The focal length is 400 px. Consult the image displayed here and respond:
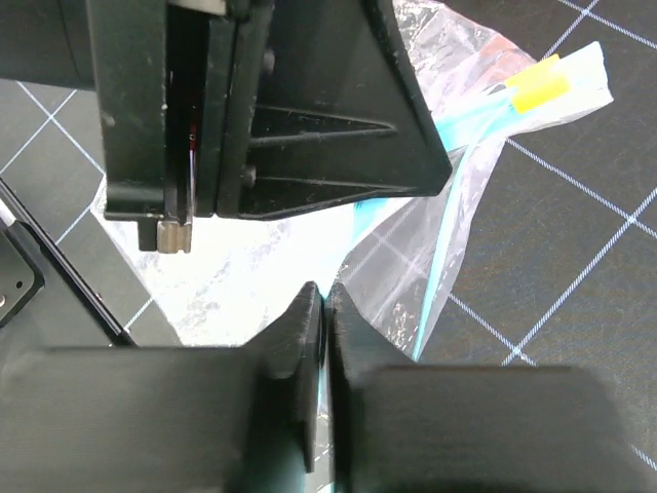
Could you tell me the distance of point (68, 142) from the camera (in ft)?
1.168

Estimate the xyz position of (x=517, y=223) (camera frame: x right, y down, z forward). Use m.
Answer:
(0.122, -0.015, 0.259)

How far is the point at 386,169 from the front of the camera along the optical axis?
0.411 ft

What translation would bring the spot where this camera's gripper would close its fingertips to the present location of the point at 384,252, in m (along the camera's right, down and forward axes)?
(0.039, -0.014, 0.123)

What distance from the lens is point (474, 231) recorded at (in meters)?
0.264

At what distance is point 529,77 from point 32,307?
38.0 cm

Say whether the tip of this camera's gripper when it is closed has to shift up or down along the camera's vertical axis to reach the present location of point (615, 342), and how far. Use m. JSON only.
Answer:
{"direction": "down", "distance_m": 0.039}

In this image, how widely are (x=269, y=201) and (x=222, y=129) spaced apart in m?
0.030

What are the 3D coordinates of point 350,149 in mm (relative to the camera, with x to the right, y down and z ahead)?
(6, -28, 115)

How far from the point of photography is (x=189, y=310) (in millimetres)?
294

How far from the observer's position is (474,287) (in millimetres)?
257

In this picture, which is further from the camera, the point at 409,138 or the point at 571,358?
the point at 571,358

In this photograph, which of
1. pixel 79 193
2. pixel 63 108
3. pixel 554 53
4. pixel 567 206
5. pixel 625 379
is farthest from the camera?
pixel 63 108

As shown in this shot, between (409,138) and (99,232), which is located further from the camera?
(99,232)

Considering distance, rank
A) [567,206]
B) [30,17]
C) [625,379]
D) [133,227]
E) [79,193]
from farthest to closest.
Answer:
[79,193] → [133,227] → [567,206] → [625,379] → [30,17]

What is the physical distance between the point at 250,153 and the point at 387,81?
4.0 cm

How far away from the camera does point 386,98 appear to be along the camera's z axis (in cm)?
10.7

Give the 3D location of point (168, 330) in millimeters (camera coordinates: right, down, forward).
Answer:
(-119, 62, 296)

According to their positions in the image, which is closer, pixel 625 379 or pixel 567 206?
pixel 625 379

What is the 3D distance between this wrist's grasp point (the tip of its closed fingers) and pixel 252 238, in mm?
154

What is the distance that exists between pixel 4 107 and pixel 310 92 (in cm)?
42.9

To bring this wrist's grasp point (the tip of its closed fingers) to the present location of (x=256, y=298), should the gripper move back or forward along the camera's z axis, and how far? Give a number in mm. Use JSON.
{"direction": "forward", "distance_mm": 135}

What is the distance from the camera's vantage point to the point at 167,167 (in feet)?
0.269

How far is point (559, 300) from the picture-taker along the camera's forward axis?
9.62 inches

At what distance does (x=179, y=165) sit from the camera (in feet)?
0.285

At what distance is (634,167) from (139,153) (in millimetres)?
291
